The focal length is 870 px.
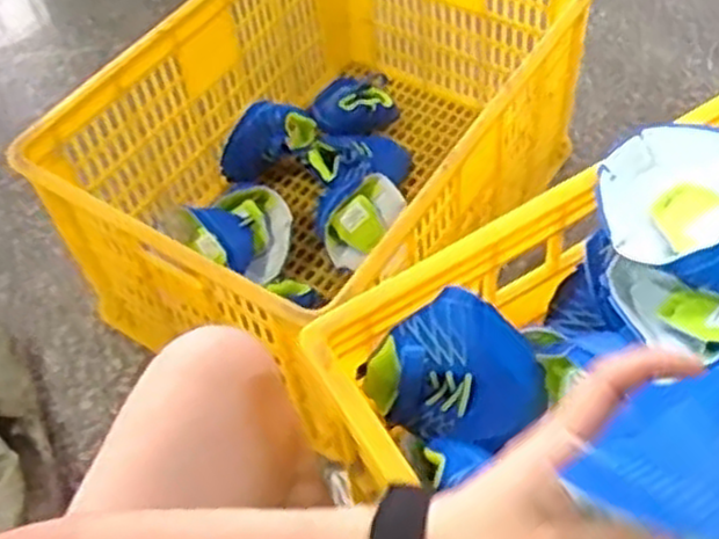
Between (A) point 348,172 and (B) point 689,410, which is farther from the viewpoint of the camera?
(A) point 348,172

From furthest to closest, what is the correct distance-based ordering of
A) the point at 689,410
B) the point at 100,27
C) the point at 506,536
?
the point at 100,27 → the point at 506,536 → the point at 689,410

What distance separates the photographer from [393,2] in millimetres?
1263

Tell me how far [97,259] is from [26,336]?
233 millimetres

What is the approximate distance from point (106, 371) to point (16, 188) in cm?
38.0

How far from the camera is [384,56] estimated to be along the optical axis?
4.473 feet

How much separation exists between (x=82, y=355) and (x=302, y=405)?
1.129 feet

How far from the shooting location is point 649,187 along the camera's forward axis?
668 millimetres

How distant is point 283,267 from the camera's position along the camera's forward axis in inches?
45.38

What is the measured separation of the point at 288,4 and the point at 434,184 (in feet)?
1.66

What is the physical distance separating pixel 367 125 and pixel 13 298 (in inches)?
21.62

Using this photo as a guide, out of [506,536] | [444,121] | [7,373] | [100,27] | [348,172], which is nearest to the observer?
[506,536]

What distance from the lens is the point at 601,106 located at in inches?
50.86

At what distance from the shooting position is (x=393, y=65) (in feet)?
4.50

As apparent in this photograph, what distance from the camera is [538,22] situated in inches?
45.18

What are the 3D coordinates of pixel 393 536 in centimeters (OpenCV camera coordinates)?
(1.5, 11.2, 37.1)

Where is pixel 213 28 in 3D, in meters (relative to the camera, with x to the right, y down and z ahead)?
(-0.184, -0.305, 1.090)

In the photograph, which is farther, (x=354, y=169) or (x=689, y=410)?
(x=354, y=169)

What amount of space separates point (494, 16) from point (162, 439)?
0.78m

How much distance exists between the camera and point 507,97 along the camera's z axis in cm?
90.6

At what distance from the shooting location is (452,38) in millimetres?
1253

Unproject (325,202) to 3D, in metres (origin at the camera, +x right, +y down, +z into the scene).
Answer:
(-0.045, -0.090, 1.154)

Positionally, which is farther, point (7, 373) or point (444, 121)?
point (444, 121)
